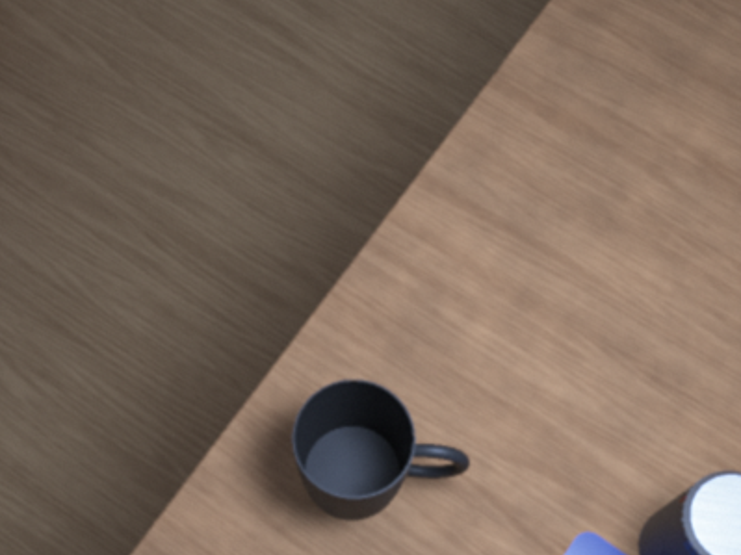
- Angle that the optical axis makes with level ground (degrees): 66 degrees
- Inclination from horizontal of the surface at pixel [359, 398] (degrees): 88 degrees
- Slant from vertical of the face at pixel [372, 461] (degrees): 90 degrees
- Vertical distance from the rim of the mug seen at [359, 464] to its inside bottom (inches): 3.9in
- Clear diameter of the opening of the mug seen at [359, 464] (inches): 3.2in
